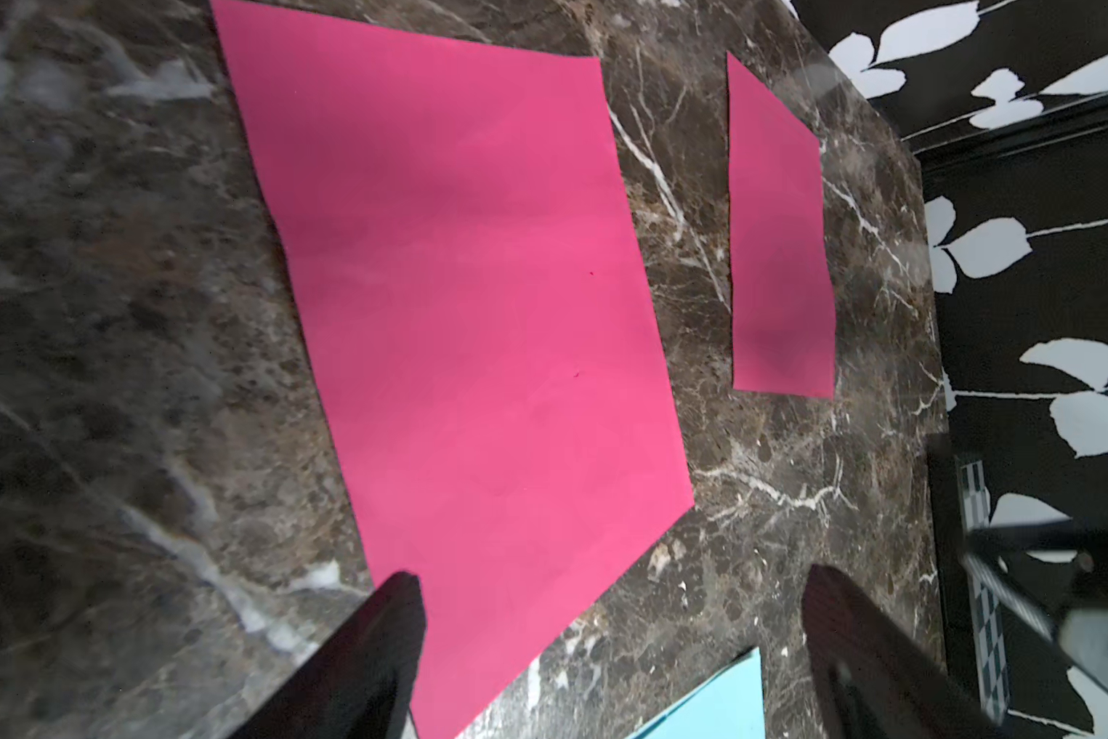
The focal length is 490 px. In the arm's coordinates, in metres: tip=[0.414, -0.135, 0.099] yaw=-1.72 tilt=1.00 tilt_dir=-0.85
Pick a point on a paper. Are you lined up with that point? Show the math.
Paper: pixel (433, 150)
Spot straight below the gripper: (422, 532)
Gap right in the image ≈ -0.008 m (as if seen from straight overhead; perspective puts the point's pixel right of the landing spot)
Gap up in the image ≈ 0.116 m
Image right, in the arm's axes = (cos(yaw), sin(yaw)) = (cos(-1.72), sin(-1.72)) = (-0.149, -0.989)
Image up, in the arm's axes = (-sin(yaw), cos(yaw)) = (0.989, -0.149)
Move = gap right * image right + gap up * image up = -0.008 * (-0.149, -0.989) + 0.116 * (0.989, -0.149) = (0.116, -0.009) m
Target = tip + move = (0.414, -0.135) + (0.116, -0.009) = (0.530, -0.144) m
Distance to move = sqrt(0.116^2 + (-0.009)^2) = 0.116 m
Lined up (within 0.02 m)? 0.116 >= 0.02, so no
